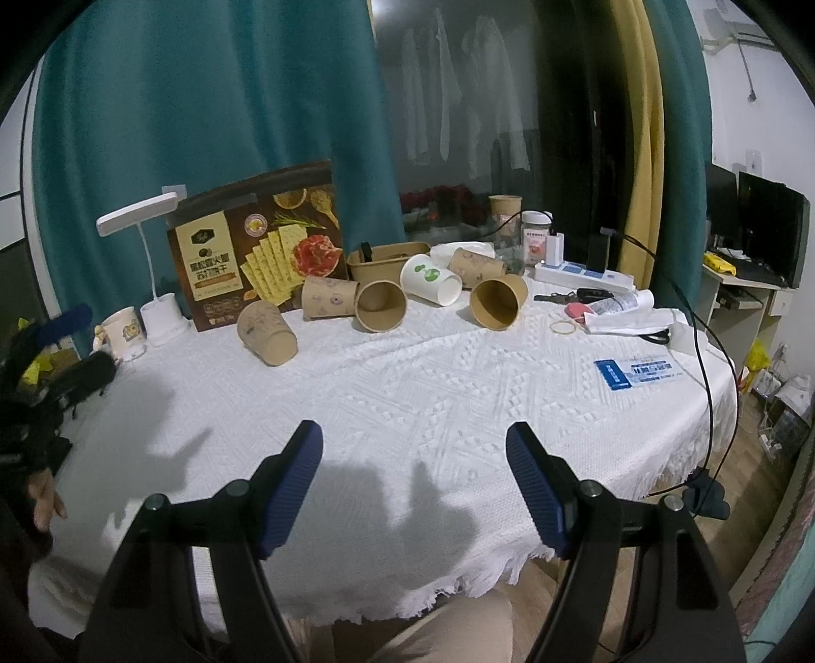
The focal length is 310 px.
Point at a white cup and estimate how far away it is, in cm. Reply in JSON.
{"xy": [423, 279], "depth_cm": 48.4}
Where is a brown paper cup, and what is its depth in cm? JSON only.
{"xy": [264, 330], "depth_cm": 37.9}
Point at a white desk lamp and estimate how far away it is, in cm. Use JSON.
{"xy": [165, 323], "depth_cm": 51.6}
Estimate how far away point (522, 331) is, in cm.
40.4
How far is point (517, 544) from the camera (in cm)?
18.4
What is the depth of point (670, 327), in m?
0.329
